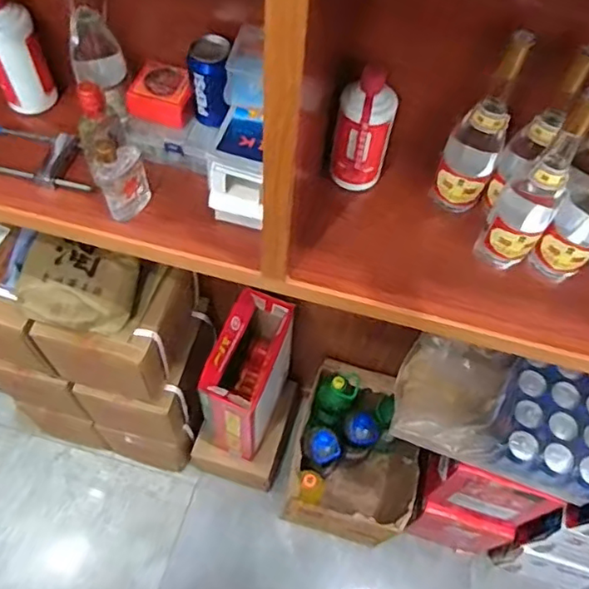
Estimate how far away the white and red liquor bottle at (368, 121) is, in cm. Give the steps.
Endpoints: (377, 68), (346, 190)
Physical size ≈ 17.6 cm
Size in pixels = √((377 − 346)² + (190 − 68)²) = 126 px
Focal length ≈ 570 px
Distance from the camera = focal length × physical size ÷ size in pixels = 570 × 17.6 ÷ 126 = 79.6 cm
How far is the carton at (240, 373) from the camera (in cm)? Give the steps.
Endpoints: (275, 297), (216, 446)
Physical size ≈ 39.1 cm
Size in pixels = √((275 − 216)² + (446 − 297)²) = 160 px
Distance from the camera = focal length × physical size ÷ size in pixels = 570 × 39.1 ÷ 160 = 139.3 cm
